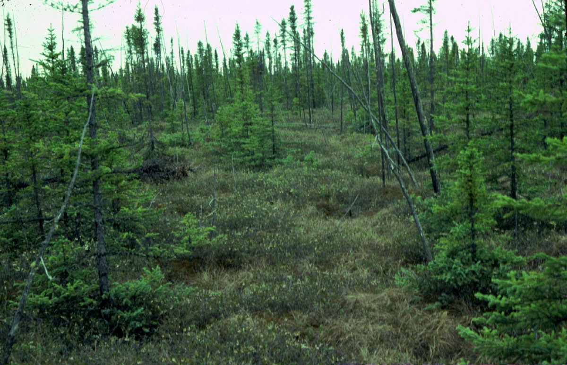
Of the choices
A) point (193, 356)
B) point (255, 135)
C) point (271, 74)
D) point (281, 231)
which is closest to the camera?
point (193, 356)

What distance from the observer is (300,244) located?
941 cm

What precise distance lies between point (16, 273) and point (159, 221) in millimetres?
3885

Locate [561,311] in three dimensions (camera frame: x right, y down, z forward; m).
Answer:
(2.21, 1.03, 2.95)

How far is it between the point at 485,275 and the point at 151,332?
18.1 ft

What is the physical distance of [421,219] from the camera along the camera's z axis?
26.2ft

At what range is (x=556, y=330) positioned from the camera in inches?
117

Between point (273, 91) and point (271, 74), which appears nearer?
point (273, 91)

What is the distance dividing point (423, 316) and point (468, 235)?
1495mm

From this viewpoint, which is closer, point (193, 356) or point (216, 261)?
point (193, 356)

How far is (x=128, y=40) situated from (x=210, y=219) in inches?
1336

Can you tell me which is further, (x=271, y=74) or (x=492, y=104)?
(x=271, y=74)

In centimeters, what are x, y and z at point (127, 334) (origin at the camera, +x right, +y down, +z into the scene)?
(-239, 234, 569)

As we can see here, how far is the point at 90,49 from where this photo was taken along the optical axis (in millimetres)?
5801

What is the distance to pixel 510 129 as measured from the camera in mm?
9211

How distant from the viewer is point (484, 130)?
18.9 meters

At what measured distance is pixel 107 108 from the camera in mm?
33406

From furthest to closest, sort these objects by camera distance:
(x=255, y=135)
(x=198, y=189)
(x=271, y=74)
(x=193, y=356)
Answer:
(x=271, y=74), (x=255, y=135), (x=198, y=189), (x=193, y=356)

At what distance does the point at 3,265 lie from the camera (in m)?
8.12

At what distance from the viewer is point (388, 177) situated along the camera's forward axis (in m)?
15.5

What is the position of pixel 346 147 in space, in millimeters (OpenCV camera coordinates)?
(4146, -2314, 24328)

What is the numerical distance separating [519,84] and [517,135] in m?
2.42

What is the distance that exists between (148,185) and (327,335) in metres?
12.3
